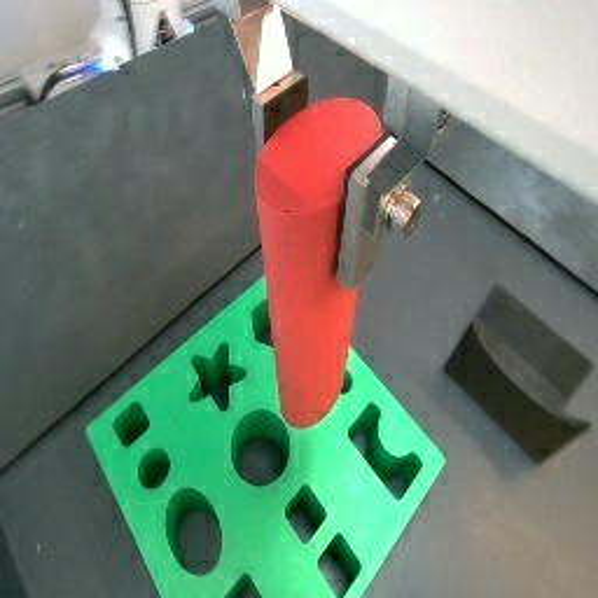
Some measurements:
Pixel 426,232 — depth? about 529 mm
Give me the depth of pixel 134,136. about 384 mm
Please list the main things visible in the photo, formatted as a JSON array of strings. ["red peg", "green board with shaped holes", "metal gripper fingers", "black block with a curved cutout", "dark grey surface"]
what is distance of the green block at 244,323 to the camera about 383 mm
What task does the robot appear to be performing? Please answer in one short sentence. The robot appears to be inserting a shaped piece into a matching hole.
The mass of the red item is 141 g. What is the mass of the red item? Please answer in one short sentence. The mass of the red item is 141 g.
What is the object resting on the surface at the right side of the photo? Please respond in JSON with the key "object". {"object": "black block with a curved cutout"}
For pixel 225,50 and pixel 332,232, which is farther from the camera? pixel 225,50
